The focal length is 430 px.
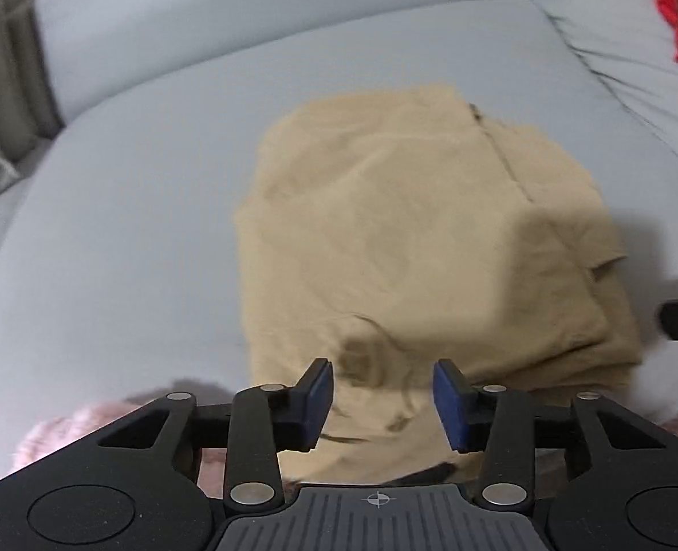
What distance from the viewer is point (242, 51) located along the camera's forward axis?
22.68 inches

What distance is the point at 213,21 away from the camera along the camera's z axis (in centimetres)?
58.6

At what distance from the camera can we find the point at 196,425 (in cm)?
9.1

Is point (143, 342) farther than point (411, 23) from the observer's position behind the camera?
No

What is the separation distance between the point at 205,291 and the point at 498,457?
11.66 inches

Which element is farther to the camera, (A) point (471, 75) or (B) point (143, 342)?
(A) point (471, 75)

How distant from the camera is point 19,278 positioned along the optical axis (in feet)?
1.313

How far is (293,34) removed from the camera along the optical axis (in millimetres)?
605

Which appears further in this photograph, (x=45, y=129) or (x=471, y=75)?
(x=45, y=129)

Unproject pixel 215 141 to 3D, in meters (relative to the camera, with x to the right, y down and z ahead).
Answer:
(-0.139, -0.147, 0.445)

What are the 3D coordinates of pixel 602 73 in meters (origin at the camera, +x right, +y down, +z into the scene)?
(0.307, -0.245, 0.397)

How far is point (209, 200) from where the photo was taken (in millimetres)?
391

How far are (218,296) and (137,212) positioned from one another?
6.41 inches

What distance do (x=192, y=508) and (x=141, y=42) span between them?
2.496ft

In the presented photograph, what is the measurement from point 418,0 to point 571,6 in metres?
0.241

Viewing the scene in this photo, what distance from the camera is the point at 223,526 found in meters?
0.056

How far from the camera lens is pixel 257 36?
603 mm

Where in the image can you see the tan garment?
(420, 233)
